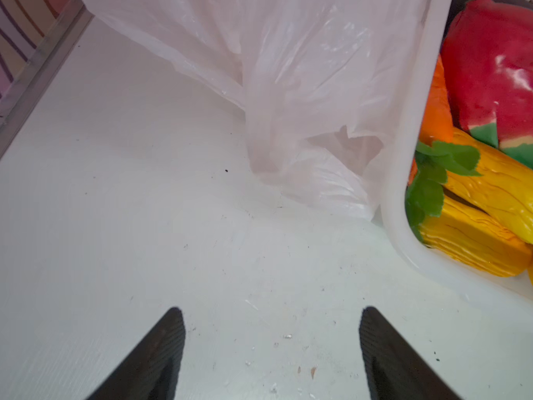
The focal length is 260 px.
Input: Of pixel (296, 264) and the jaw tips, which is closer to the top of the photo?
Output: pixel (296, 264)
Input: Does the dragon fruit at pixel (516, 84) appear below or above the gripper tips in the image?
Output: above
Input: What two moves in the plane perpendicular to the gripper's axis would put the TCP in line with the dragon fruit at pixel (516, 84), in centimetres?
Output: 19.4 cm right; 5.7 cm up
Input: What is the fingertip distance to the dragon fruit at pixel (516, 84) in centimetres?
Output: 25.0 cm
